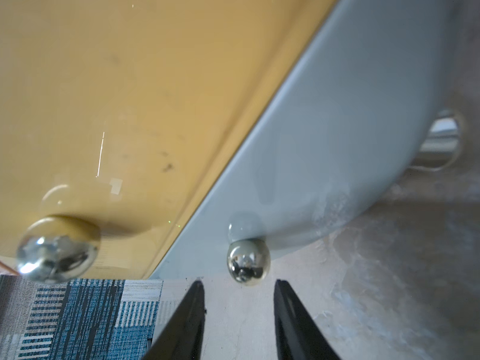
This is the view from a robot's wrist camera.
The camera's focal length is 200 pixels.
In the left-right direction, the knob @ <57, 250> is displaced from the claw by 5.9 cm to the left.
